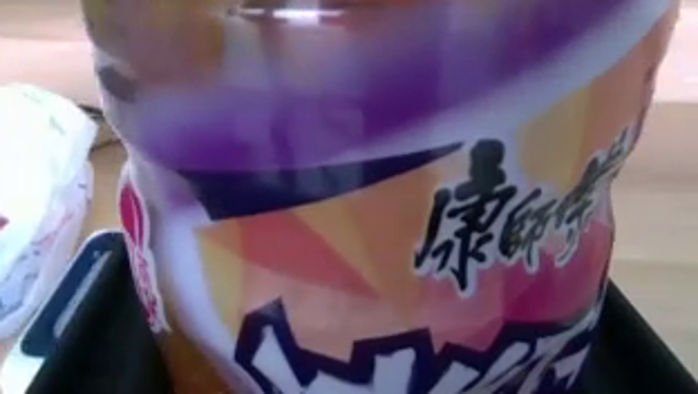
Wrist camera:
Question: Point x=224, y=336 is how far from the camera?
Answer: 0.077m

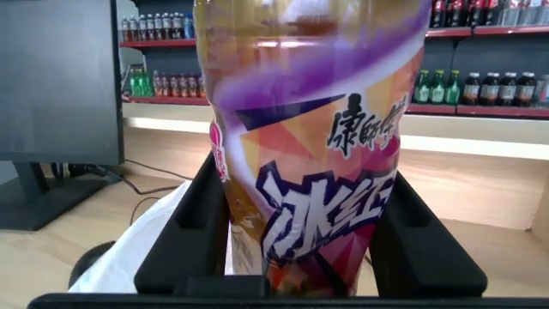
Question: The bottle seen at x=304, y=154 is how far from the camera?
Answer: 0.067m

